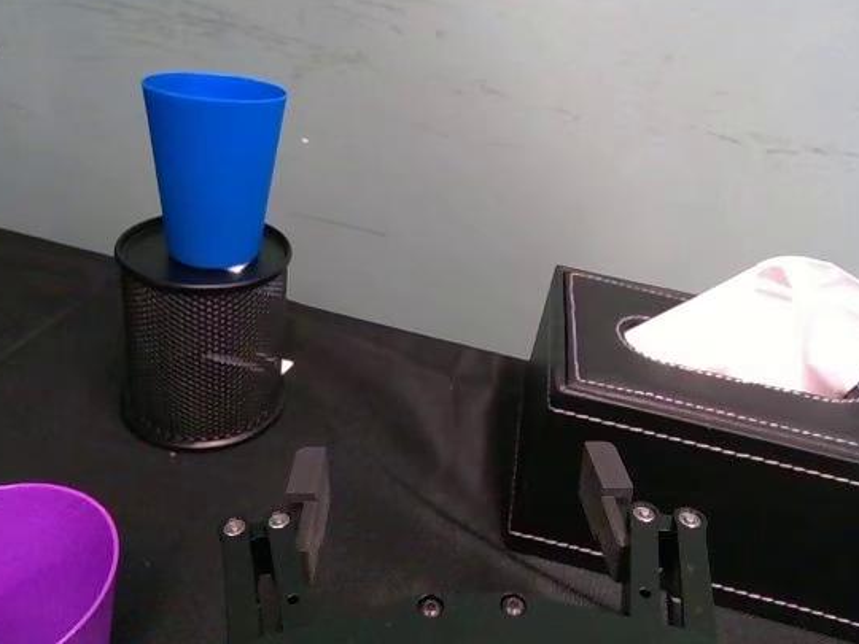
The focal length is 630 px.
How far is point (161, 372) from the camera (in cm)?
30.0
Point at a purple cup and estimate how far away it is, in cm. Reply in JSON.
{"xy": [5, 566], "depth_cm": 19.5}
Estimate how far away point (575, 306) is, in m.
0.32
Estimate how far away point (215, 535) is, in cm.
27.6
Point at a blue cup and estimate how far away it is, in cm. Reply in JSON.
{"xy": [215, 167], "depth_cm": 26.9}
